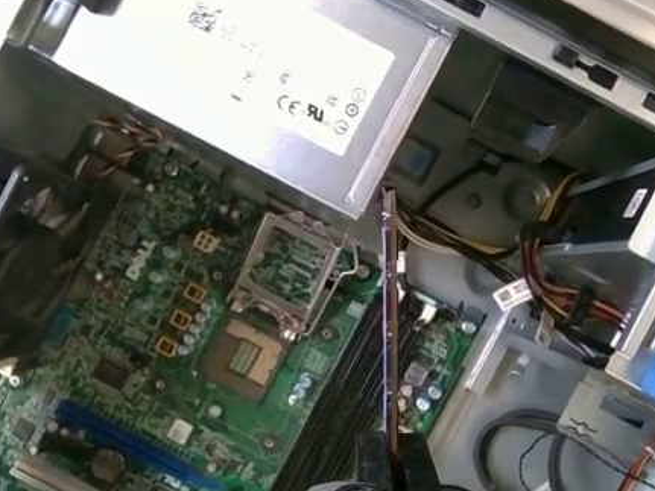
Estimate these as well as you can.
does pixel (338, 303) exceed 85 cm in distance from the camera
No.
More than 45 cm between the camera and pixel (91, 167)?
No.
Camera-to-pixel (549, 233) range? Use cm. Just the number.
29.8
